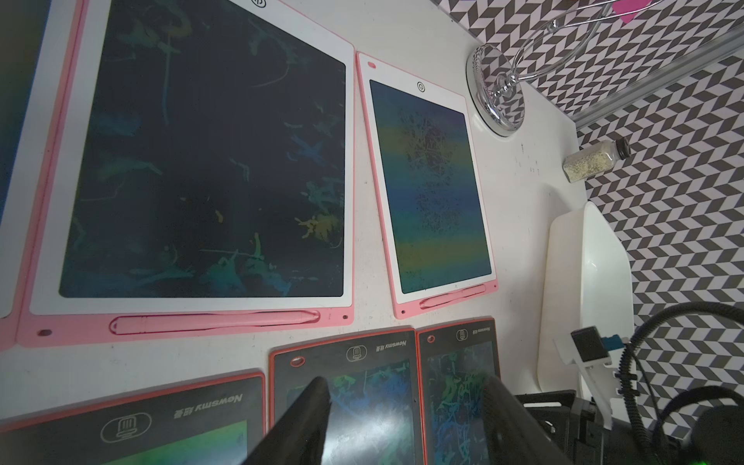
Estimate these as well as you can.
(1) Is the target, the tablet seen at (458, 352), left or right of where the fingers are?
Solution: Right
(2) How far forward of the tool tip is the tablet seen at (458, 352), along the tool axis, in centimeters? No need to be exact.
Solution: 17cm
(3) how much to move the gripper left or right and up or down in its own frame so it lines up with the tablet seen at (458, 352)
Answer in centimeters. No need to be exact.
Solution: Right by 9cm; down by 17cm
